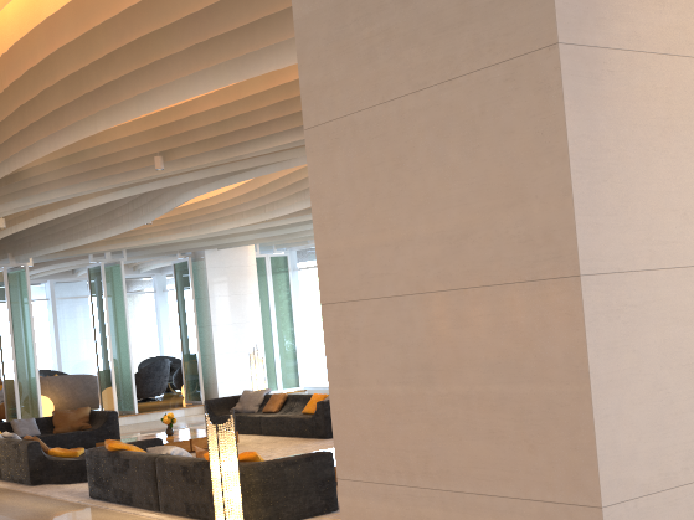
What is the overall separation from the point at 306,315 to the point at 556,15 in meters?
22.9

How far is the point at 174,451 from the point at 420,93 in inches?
341

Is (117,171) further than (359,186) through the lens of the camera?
Yes

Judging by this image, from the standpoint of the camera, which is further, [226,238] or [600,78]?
[226,238]

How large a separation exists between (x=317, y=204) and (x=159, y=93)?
4.77 m

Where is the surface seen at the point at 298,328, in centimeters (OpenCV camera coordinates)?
(-113, 161, 2585)

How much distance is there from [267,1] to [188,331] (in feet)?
59.7

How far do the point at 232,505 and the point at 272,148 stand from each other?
3.68 m

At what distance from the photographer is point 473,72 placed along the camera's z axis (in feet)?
10.6

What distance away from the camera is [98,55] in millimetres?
7747

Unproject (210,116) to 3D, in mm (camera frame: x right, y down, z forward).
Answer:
(-1283, -1352, 10540)

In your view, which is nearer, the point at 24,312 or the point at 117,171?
the point at 117,171

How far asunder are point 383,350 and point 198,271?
20.8m

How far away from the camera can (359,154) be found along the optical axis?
12.1 feet

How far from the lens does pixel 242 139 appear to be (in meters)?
10.7

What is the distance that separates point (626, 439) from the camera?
2968 mm

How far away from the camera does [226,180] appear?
1332 centimetres

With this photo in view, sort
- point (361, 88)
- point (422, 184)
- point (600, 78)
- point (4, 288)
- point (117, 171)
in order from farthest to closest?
point (4, 288) > point (117, 171) > point (361, 88) > point (422, 184) > point (600, 78)

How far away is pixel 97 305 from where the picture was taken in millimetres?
23341

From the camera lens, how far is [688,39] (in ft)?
10.8

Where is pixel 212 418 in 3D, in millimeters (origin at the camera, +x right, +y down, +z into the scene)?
(-2321, 2759, 19101)

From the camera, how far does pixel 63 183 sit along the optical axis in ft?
41.7

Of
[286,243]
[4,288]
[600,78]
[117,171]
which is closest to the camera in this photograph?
[600,78]
